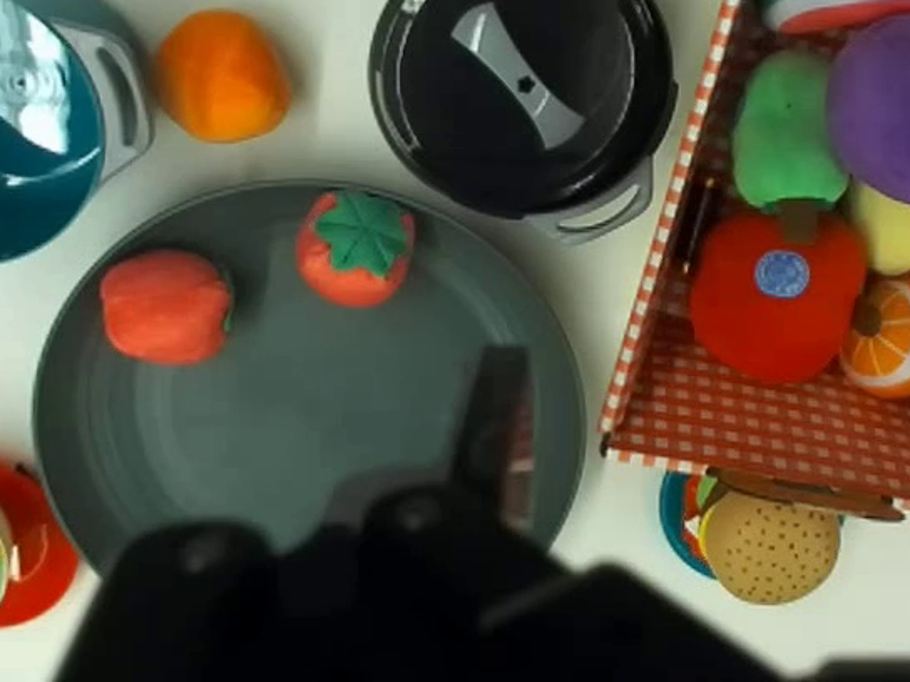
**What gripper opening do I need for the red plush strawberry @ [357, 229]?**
My estimate is 48mm.

